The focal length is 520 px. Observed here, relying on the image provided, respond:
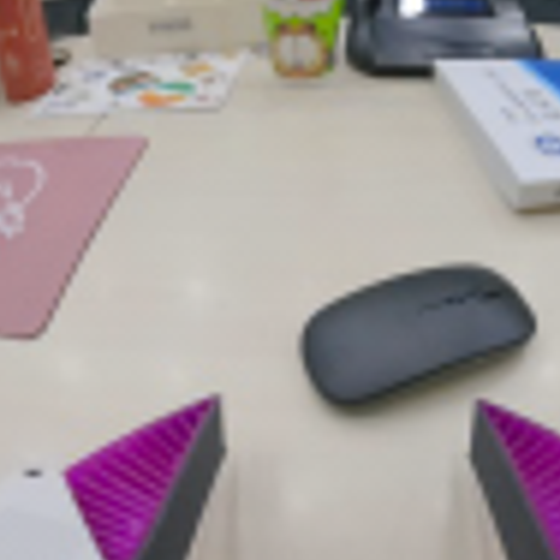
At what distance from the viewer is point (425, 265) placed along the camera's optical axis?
0.280m

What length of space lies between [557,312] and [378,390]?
11.1cm

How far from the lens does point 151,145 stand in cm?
39.8

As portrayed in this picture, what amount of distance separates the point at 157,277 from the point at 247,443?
118 millimetres

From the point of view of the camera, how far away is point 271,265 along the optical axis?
291 millimetres

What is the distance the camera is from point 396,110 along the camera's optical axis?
0.410 m

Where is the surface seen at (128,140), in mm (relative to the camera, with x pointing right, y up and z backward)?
(-128, 111, -407)

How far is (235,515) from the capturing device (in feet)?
0.628

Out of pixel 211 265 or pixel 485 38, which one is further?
pixel 485 38

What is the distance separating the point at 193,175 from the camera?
1.191ft

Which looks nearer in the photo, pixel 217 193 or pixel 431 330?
pixel 431 330

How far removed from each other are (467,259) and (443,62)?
24.2 cm

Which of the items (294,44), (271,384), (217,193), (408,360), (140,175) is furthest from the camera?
(294,44)

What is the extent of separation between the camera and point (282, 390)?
0.232 m

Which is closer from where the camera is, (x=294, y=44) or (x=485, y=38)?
(x=294, y=44)

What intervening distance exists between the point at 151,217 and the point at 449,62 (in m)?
0.300

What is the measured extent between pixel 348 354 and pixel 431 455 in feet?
0.185

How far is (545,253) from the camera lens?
0.903ft

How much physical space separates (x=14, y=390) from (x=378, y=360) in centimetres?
18.1

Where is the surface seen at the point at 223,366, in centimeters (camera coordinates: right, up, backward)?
(-2.7, -4.1, -24.4)

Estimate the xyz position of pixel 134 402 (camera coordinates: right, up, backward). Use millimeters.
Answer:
(-68, -58, -232)

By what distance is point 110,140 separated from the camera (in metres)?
0.409

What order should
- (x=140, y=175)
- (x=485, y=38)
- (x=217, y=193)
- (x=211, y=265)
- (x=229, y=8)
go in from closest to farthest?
(x=211, y=265) → (x=217, y=193) → (x=140, y=175) → (x=485, y=38) → (x=229, y=8)
